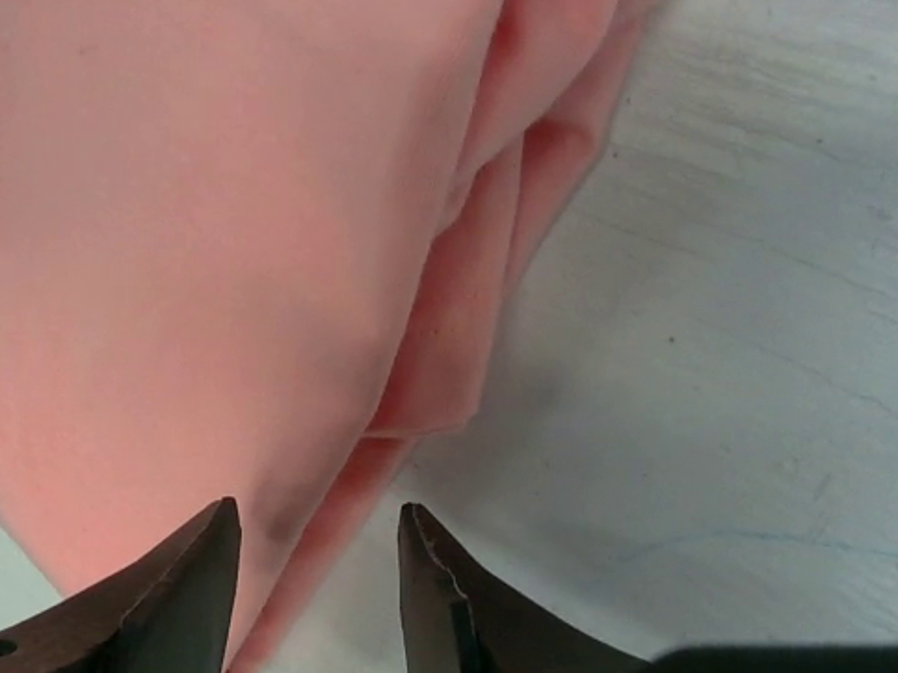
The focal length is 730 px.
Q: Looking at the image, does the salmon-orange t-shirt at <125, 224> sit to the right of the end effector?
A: No
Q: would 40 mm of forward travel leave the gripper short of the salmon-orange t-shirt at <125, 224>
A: Yes
